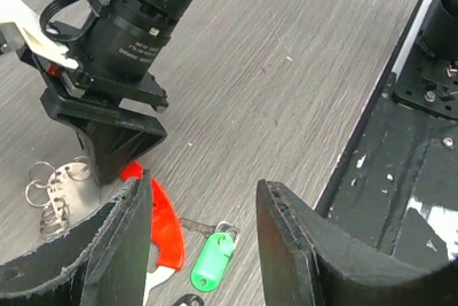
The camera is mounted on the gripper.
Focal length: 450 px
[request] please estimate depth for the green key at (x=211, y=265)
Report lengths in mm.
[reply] ~348 millimetres.
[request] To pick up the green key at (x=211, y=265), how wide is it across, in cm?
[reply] ~2.2 centimetres.
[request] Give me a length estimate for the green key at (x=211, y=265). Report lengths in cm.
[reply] ~4.9 centimetres.
